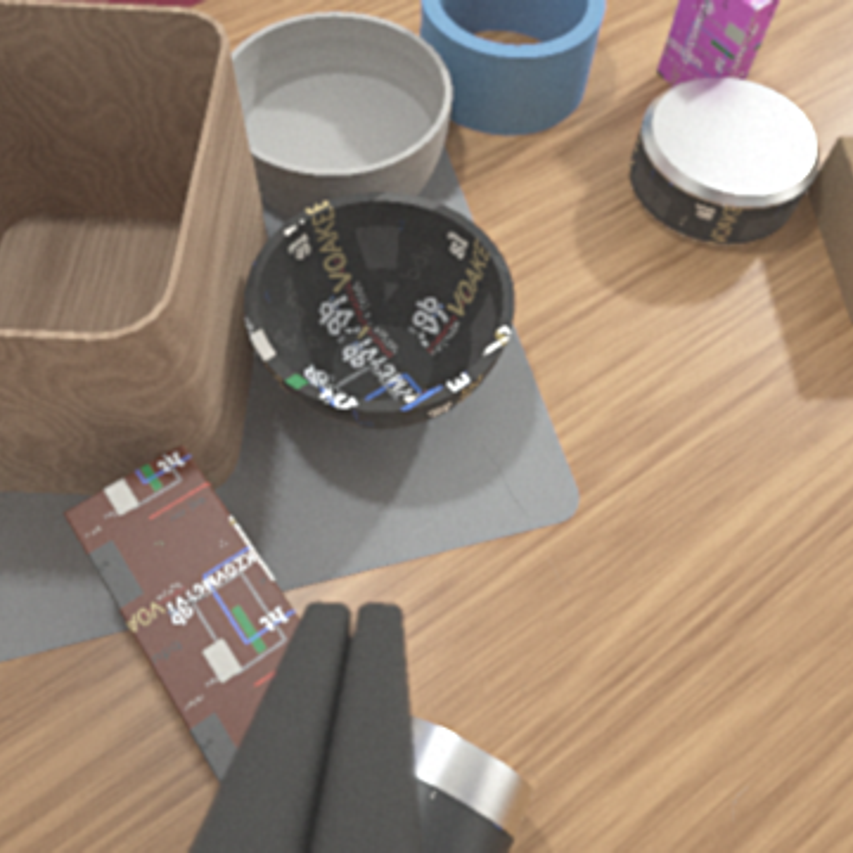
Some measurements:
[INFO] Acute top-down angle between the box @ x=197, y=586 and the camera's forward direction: 40°
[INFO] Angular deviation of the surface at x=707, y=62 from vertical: 0°
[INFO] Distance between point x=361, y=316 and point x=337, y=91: 14.4 cm
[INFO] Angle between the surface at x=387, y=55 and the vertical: 7°
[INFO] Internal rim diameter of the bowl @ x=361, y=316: 9.5 cm
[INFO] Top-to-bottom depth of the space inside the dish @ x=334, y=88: 3.2 cm
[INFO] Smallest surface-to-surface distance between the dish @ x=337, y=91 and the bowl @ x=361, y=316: 2.7 cm
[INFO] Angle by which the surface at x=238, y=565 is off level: 0°
